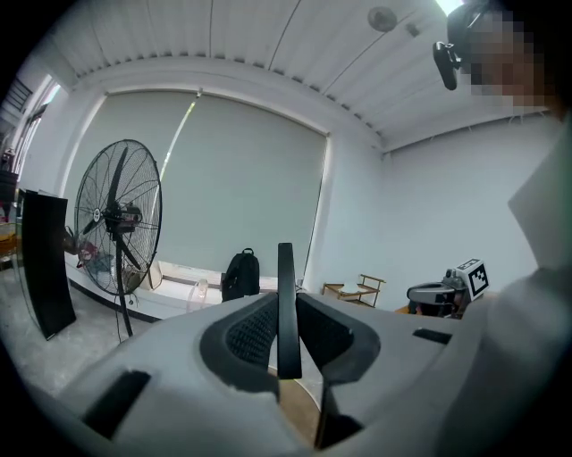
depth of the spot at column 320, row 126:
1.55 m
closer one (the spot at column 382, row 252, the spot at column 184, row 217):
the spot at column 184, row 217
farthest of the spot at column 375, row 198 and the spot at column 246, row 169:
the spot at column 375, row 198
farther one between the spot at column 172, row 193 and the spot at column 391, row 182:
the spot at column 391, row 182
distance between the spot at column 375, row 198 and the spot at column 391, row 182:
0.43 m
